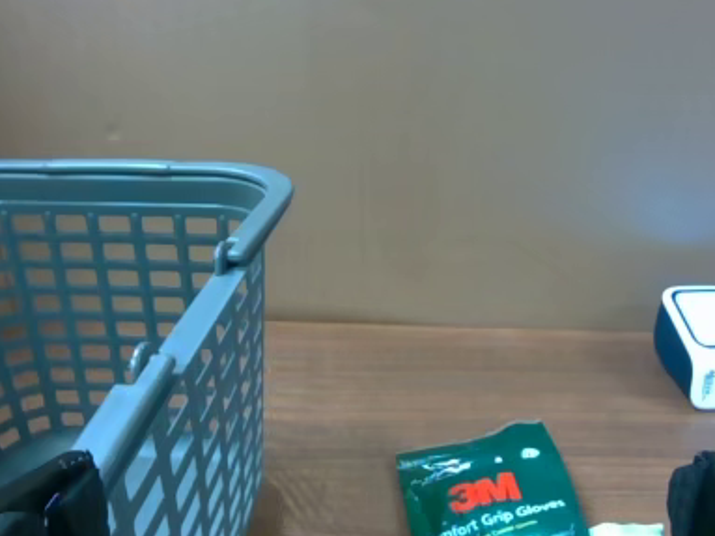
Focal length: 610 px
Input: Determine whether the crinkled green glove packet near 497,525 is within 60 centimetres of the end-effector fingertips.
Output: Yes.
